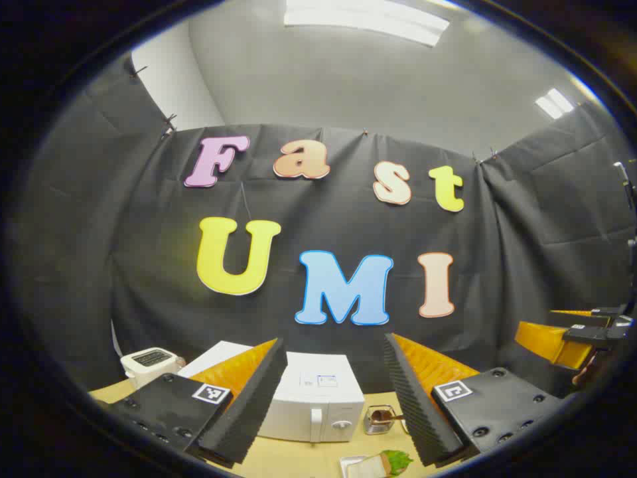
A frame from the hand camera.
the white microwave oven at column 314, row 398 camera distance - 0.336 m
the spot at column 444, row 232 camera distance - 0.855 m
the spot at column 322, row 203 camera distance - 0.870 m
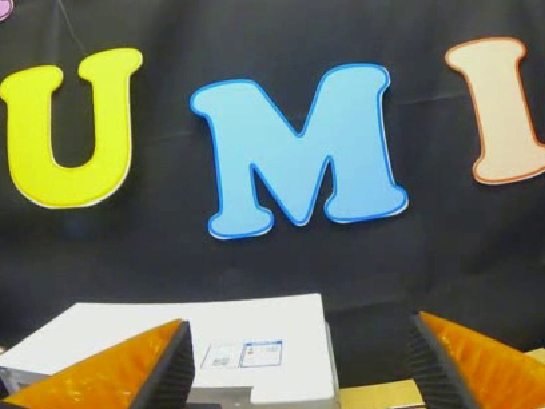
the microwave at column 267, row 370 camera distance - 0.416 m
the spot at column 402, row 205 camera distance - 0.694 m
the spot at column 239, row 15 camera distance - 0.675 m
